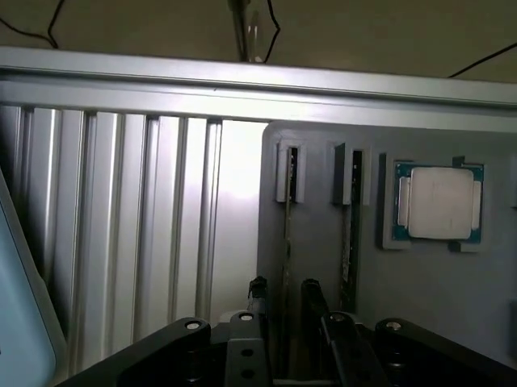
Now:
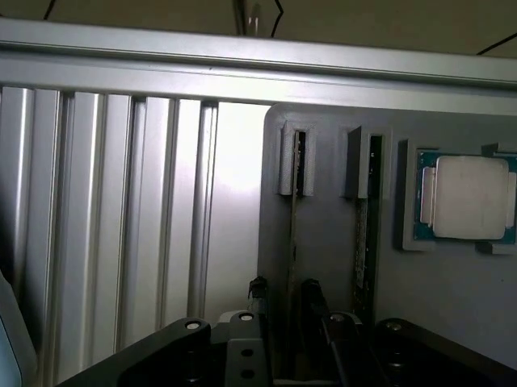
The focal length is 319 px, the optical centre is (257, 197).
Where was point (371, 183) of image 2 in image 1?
[354, 191]
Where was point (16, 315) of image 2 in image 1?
[50, 305]
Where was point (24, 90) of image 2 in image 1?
[53, 111]
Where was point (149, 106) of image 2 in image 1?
[161, 123]
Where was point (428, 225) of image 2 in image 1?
[405, 227]
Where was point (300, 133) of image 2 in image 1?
[293, 149]
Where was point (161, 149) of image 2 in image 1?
[173, 161]
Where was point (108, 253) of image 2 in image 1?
[126, 252]
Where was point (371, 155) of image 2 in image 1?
[354, 167]
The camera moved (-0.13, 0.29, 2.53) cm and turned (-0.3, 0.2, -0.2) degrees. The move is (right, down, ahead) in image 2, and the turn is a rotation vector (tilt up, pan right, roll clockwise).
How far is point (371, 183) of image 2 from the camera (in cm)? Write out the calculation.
Match in image 1: (354, 191)
Lens distortion: small
Corrected for the turn = (354, 191) rotated by (0.3, -0.2, 0.2) degrees = (353, 190)
Disparity in x = 353 - 371 = -18 px
Pixels from centre = 353 - 257 = 96 px
Depth = (focal length * move right - pixels from centre * move ahead) / disparity = (319 * (-0.13) - 96 * 2.53) / (-18) = (-41.47 - 242.88) / (-18) = -284.35 / (-18) = 15.8 cm
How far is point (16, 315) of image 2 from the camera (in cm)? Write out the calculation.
Match in image 1: (50, 305)
Lens distortion: small
Corrected for the turn = (50, 305) rotated by (0.3, -0.2, 0.2) degrees = (48, 303)
Disparity in x = 48 - 16 = 32 px
Pixels from centre = 48 - 257 = -209 px
Depth = (focal length * move right - pixels from centre * move ahead) / disparity = (319 * (-0.13) - (-209) * 2.53) / 32 = (-41.47 - (-528.77)) / 32 = 487.3 / 32 = 15.2 cm
